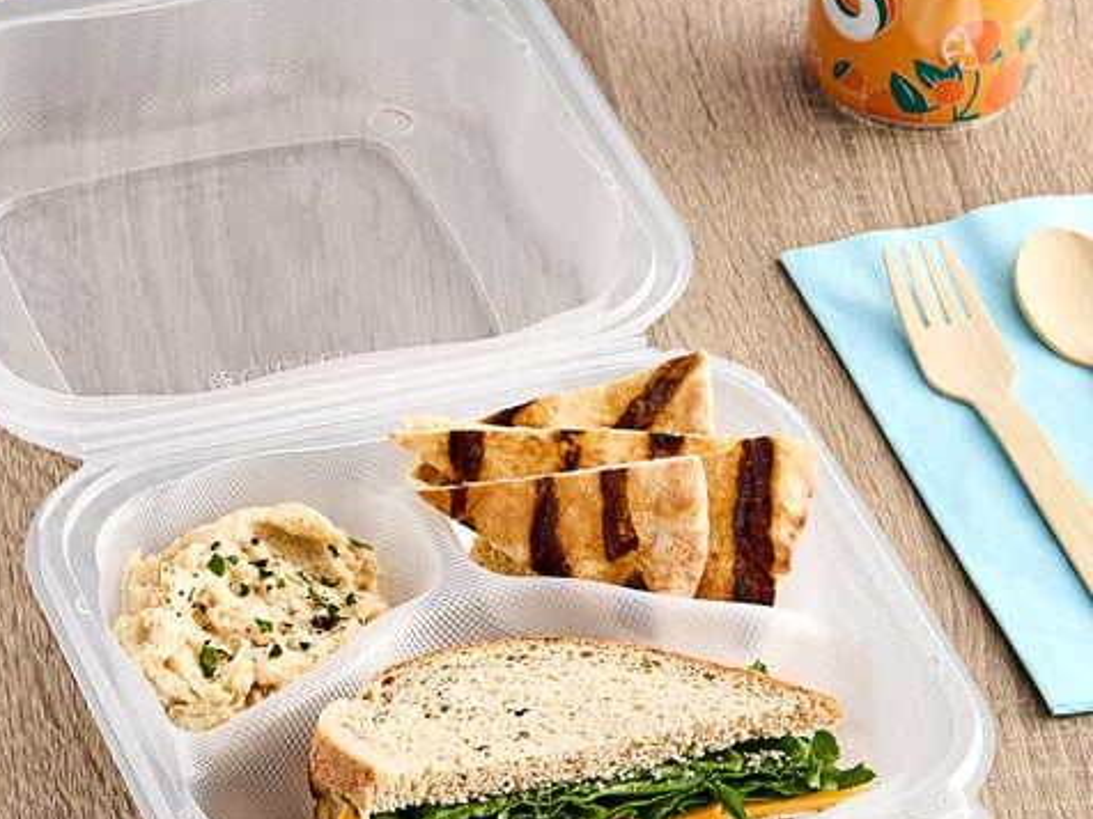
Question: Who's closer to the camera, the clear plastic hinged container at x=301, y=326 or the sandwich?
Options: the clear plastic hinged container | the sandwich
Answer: the sandwich

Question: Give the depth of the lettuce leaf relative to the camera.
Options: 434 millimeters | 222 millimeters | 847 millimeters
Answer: 847 millimeters

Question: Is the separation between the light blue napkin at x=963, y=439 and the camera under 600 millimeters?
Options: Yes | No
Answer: No

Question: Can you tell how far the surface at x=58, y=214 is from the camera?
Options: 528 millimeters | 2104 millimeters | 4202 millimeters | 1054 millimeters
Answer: 1054 millimeters

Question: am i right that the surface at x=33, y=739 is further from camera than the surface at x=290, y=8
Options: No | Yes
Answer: No

